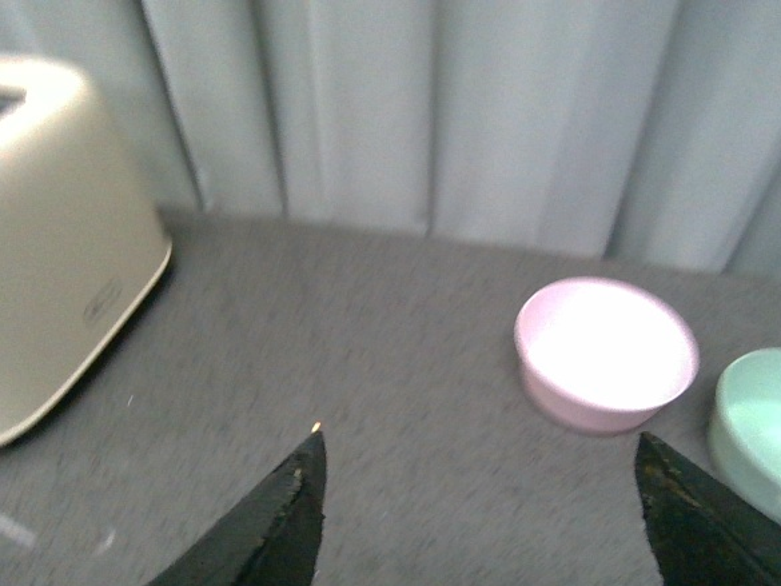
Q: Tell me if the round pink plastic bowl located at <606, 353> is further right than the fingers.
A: Yes
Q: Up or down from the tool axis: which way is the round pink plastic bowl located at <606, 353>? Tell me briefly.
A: It's down.
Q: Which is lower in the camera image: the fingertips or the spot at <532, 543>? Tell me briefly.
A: In the camera image, the spot at <532, 543> appears lower than the fingertips.
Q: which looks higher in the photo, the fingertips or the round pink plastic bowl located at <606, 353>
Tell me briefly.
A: In the photo, the round pink plastic bowl located at <606, 353> appears higher than the fingertips.
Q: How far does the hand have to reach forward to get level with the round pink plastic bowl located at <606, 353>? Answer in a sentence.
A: The approach-axis offset between the TCP and the round pink plastic bowl located at <606, 353> is 26.6 centimeters.
